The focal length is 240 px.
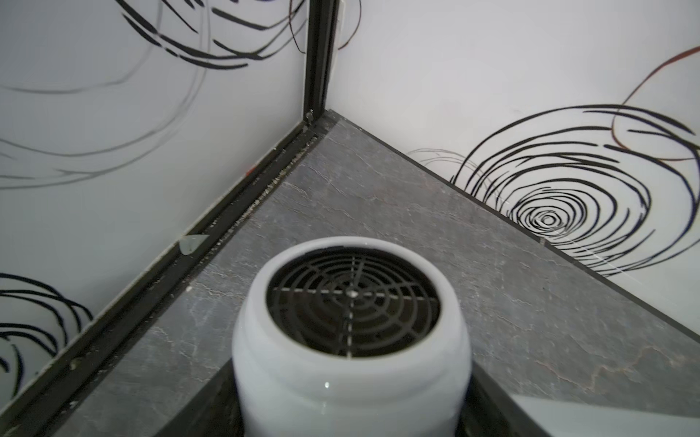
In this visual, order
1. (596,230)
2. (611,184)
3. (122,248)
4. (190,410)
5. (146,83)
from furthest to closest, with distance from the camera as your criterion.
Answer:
(596,230)
(611,184)
(122,248)
(146,83)
(190,410)

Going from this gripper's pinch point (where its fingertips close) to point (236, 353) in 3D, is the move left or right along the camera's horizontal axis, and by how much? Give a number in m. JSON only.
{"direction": "left", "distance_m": 0.030}

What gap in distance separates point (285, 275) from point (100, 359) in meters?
0.28

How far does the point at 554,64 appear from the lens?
273 millimetres

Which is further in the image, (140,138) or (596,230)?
(596,230)

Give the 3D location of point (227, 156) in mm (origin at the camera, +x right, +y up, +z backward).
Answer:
(-159, 80, -324)

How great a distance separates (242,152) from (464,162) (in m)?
0.35

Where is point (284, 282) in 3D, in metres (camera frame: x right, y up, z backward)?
(-0.020, -0.018, -0.078)

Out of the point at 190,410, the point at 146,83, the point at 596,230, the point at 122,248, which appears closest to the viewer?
the point at 190,410

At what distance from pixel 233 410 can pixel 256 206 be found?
266 millimetres

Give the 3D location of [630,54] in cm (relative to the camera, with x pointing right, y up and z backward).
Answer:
(28.0, 15.5, -24.2)

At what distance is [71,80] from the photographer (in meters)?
0.16

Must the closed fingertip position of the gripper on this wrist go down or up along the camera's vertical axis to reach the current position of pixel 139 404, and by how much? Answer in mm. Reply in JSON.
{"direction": "down", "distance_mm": 95}

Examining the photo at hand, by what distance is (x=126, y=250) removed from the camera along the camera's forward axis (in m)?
0.26

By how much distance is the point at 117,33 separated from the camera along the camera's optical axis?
0.17m

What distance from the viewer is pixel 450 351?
0.06m

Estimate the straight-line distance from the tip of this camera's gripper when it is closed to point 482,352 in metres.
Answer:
0.27

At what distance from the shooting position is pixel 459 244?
0.36m

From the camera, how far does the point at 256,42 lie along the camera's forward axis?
0.27 meters

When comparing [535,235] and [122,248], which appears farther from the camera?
[535,235]

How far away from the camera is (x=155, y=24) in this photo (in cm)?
18.3

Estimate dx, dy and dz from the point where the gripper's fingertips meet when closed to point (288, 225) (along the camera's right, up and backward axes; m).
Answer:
(-0.076, 0.045, -0.214)

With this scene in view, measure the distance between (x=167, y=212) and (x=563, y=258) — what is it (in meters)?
0.56

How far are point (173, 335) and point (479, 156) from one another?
1.471 feet

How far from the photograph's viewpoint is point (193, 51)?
0.22 meters

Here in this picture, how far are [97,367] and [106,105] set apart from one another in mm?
215

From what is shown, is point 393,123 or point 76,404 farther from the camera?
point 393,123
